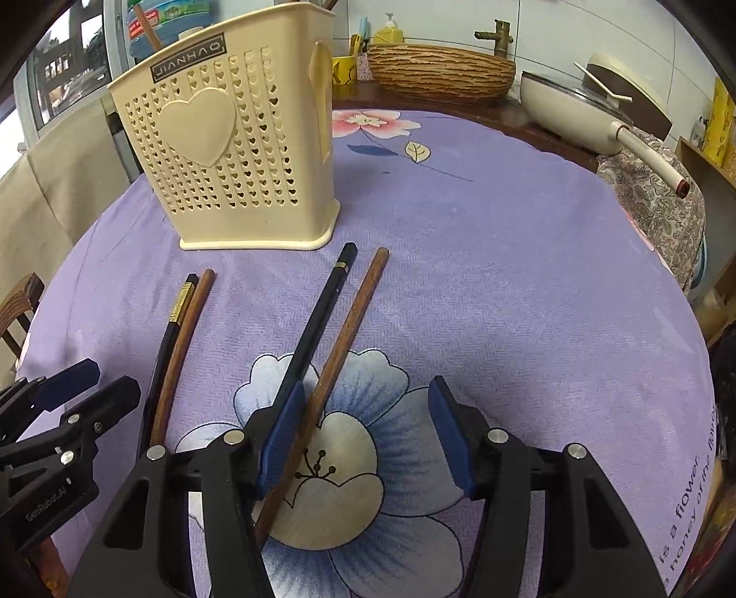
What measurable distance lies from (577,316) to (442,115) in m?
0.411

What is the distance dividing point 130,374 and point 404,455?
167mm

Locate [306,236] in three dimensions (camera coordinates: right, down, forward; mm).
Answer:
(-40, -49, 180)

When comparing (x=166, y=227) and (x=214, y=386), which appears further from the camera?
(x=166, y=227)

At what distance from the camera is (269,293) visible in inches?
6.36

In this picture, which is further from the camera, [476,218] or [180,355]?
[476,218]

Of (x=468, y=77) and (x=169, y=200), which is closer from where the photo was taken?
(x=169, y=200)

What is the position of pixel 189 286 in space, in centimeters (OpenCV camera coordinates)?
(-11.8, -1.6, 16.0)

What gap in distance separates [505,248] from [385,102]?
0.500m

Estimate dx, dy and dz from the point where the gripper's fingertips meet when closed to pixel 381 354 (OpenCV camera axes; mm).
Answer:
(5, -15, 7)

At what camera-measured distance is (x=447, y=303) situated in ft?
0.502

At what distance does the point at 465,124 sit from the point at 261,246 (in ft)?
1.247

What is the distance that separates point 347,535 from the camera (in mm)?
86

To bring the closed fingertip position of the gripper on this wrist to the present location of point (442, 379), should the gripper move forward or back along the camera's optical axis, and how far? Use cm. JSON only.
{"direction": "back", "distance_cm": 1.8}

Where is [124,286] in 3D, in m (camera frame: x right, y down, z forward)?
(-0.204, -0.019, 0.171)

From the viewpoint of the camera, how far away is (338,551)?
3.22 inches

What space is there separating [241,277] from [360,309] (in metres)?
0.084

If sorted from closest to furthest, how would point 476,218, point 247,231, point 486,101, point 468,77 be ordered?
point 247,231, point 476,218, point 468,77, point 486,101

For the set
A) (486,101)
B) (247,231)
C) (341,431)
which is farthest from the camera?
(486,101)

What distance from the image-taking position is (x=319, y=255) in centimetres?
18.0

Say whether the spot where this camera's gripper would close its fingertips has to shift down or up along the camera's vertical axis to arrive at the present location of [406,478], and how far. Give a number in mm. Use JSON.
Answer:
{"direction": "down", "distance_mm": 33}

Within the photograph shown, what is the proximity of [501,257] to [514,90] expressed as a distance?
0.818m

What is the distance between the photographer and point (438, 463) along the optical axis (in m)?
0.103

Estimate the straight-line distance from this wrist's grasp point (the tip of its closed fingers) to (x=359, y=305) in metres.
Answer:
0.045

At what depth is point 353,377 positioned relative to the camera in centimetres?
12.9

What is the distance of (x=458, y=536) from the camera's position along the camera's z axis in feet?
0.270

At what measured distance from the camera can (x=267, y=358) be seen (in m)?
0.136
